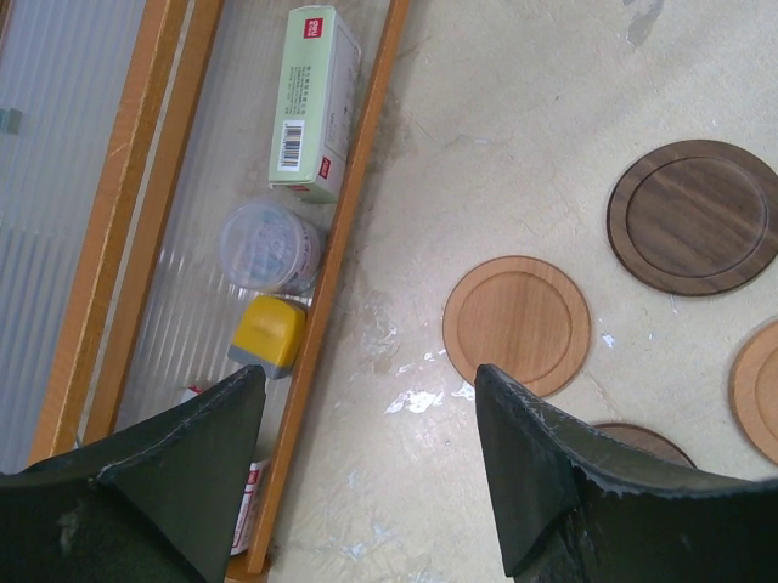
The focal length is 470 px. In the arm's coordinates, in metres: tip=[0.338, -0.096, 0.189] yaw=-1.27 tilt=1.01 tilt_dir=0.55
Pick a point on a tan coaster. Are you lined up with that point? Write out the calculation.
Tan coaster: pixel (517, 315)
Spot straight below the gripper: (474, 366)
Error right in the picture ≈ 0.028 m
Error up in the picture ≈ 0.032 m
Picture right, in the arm's axes = (cos(yaw), sin(yaw)) = (cos(-1.27), sin(-1.27)) = (0.296, -0.955)
Picture up, in the arm's axes = (-sin(yaw), cos(yaw)) = (0.955, 0.296)
Move = error right × picture right + error up × picture up = 0.028 × (0.296, -0.955) + 0.032 × (0.955, 0.296) = (0.039, -0.017) m
Goal = tip + move = (0.338, -0.096) + (0.039, -0.017) = (0.377, -0.113) m
Distance to move = √(0.039² + (-0.017)²) = 0.043 m
Lined up (within 0.02 m)? 0.043 ≥ 0.02, so no
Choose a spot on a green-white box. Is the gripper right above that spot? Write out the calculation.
Green-white box: pixel (322, 54)
Spot straight below the gripper: (474, 366)
Error right in the picture ≈ -0.077 m
Error up in the picture ≈ 0.194 m
Picture right, in the arm's axes = (cos(yaw), sin(yaw)) = (cos(-1.27), sin(-1.27)) = (0.296, -0.955)
Picture up, in the arm's axes = (-sin(yaw), cos(yaw)) = (0.955, 0.296)
Move = error right × picture right + error up × picture up = -0.077 × (0.296, -0.955) + 0.194 × (0.955, 0.296) = (0.162, 0.131) m
Goal = tip + move = (0.338, -0.096) + (0.162, 0.131) = (0.500, 0.035) m
Distance to move = √(0.162² + 0.131²) = 0.208 m
Lined up (within 0.02 m)? 0.208 ≥ 0.02, so no
